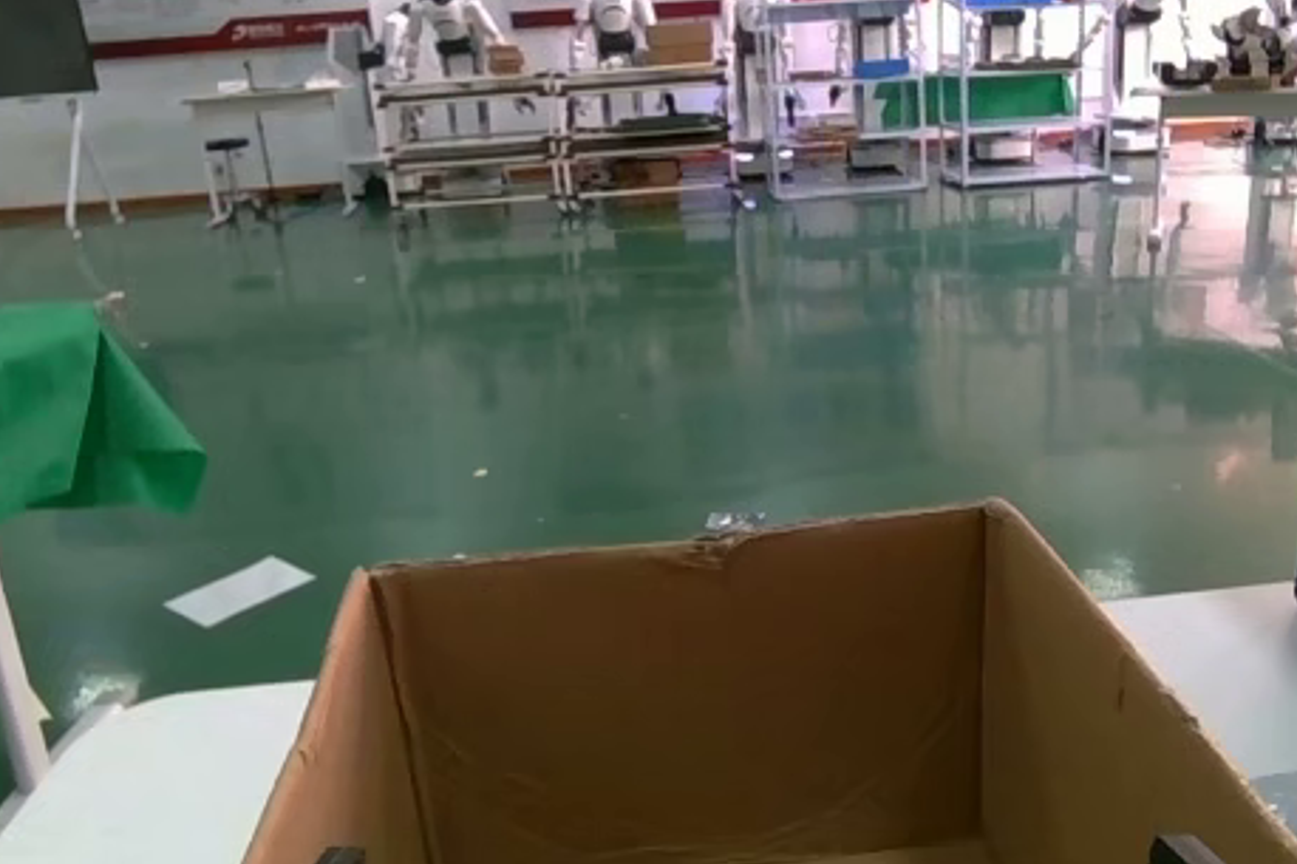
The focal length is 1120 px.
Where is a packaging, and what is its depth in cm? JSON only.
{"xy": [794, 800], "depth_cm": 46.5}
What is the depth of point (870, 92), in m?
6.464
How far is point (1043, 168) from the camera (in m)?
6.626
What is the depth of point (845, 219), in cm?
607.7
